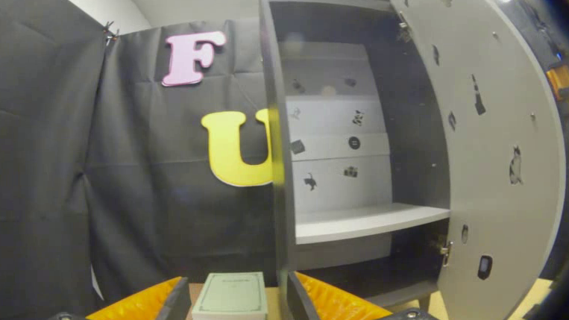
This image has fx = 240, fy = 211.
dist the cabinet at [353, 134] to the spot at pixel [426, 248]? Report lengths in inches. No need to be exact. roughly 18 inches
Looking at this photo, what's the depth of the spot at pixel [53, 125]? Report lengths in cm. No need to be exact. It's about 58 centimetres away.
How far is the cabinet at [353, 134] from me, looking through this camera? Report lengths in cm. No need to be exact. Maybe 75 centimetres.
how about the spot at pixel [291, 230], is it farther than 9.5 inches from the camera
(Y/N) Y
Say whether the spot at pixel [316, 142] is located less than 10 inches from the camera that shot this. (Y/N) N
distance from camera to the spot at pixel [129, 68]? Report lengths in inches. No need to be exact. Close to 36 inches.
